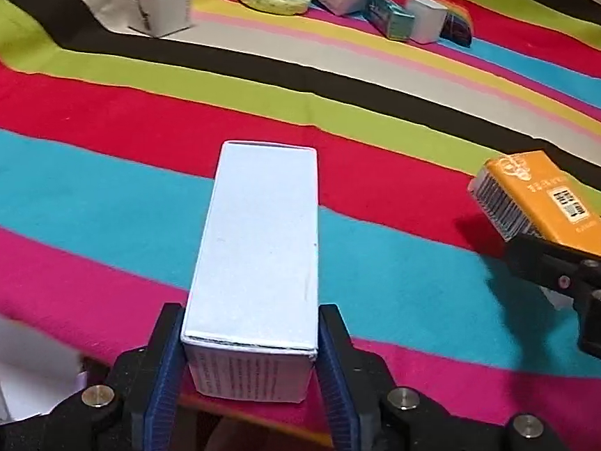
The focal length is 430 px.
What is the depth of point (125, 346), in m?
0.140
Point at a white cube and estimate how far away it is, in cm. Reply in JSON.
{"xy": [429, 19], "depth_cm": 39.0}
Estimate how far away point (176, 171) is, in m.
0.208
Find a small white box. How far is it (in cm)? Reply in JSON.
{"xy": [161, 5], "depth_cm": 30.3}
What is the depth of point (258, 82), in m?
0.283
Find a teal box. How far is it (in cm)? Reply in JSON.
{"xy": [391, 15], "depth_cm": 38.0}
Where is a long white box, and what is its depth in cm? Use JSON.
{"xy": [262, 251], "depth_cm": 12.2}
